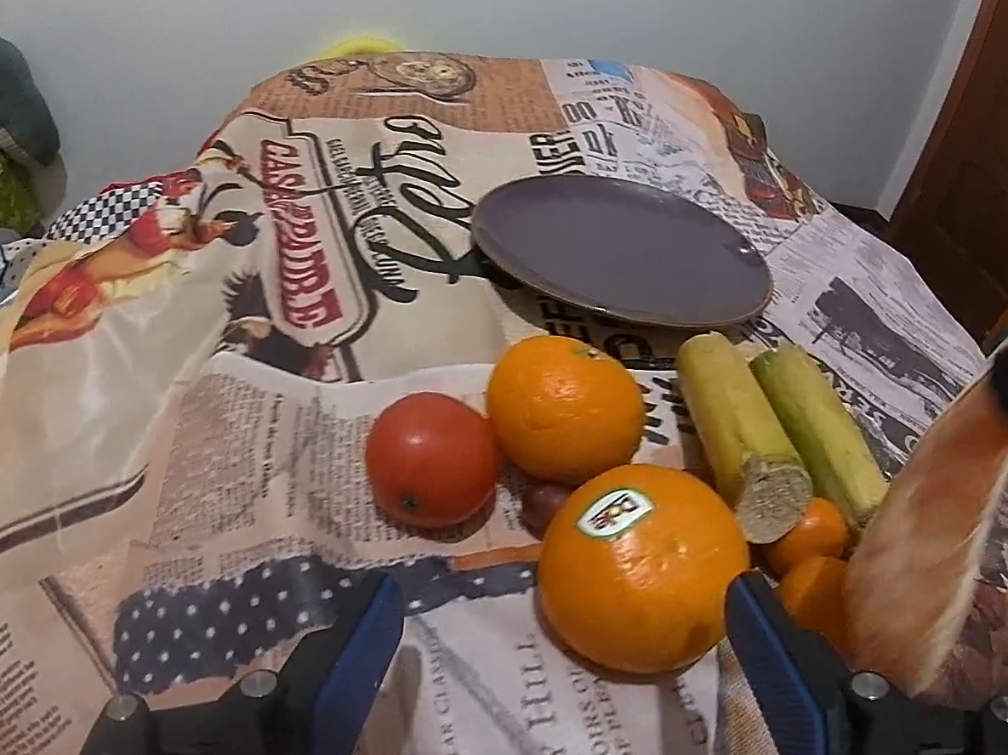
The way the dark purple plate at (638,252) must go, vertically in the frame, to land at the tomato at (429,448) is down.
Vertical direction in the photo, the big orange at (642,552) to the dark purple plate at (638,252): up.
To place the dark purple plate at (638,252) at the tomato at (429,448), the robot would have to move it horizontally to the left in the image.
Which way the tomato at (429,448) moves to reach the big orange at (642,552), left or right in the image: right.
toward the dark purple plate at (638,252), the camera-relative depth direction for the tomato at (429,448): farther
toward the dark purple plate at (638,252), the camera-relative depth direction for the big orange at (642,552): farther
